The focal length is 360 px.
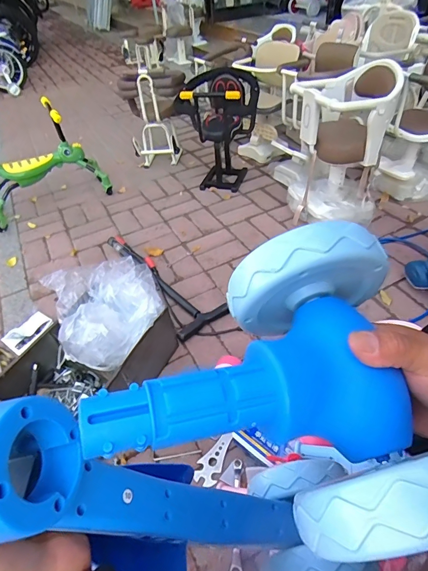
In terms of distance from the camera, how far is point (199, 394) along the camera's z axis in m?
0.24

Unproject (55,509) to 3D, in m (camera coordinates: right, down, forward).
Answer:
(-0.098, 0.138, 0.223)

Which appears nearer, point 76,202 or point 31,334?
point 31,334

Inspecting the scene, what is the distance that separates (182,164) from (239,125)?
0.46m

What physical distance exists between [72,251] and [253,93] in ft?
3.18

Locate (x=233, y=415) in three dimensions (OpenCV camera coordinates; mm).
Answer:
(13, 89, 246)

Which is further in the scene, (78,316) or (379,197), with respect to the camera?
(379,197)

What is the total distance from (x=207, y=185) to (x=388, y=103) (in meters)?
0.84

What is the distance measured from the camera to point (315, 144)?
1.26 m

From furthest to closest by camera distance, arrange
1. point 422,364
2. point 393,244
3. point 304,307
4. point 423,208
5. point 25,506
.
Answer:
1. point 423,208
2. point 393,244
3. point 304,307
4. point 422,364
5. point 25,506

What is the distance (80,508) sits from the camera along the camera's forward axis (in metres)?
0.27

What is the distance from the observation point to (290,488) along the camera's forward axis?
0.46m

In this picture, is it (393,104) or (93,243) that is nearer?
(393,104)

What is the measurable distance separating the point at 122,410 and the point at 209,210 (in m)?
1.41

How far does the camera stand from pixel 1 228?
60.24 inches

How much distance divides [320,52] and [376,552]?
71.89 inches

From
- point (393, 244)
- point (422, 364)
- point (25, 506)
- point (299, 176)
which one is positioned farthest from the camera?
point (299, 176)

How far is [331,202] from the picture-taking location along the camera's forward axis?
4.491 feet

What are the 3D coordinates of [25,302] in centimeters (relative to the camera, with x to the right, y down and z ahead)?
(-65.7, 6.1, 125.6)

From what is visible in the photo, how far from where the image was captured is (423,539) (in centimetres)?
18.4

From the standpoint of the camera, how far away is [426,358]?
25.3 cm

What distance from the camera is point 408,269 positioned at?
1.17m

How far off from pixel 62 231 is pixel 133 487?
56.20 inches
